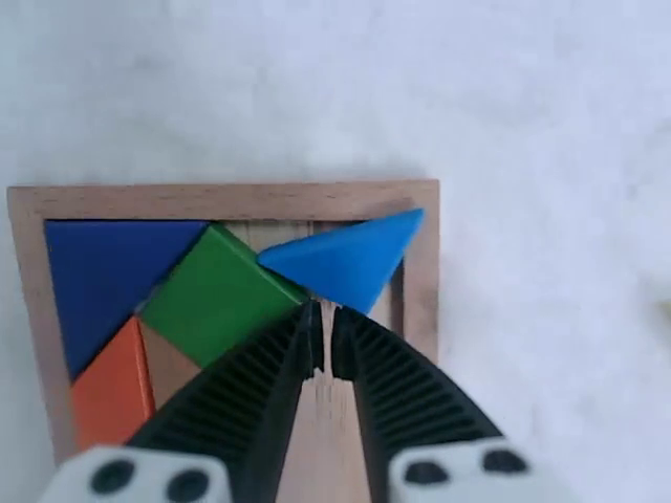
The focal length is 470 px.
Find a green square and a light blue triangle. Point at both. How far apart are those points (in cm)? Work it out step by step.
Green square: pixel (215, 294), depth ≈ 13.2 cm
Light blue triangle: pixel (341, 261), depth ≈ 12.3 cm
Offset in the image plane ≈ 3.6 cm
Depth offset = 13.2 − 12.3 = 0.9 cm
Straight-line distance = √(offset in the image plane² + depth offset²) = √(3.6² + 0.9²) = 3.7 cm
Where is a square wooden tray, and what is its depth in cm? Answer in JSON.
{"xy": [419, 294], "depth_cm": 13.0}
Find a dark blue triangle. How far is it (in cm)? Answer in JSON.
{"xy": [100, 267], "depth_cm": 13.4}
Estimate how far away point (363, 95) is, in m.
0.126
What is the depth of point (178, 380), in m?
0.140
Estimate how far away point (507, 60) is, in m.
0.122
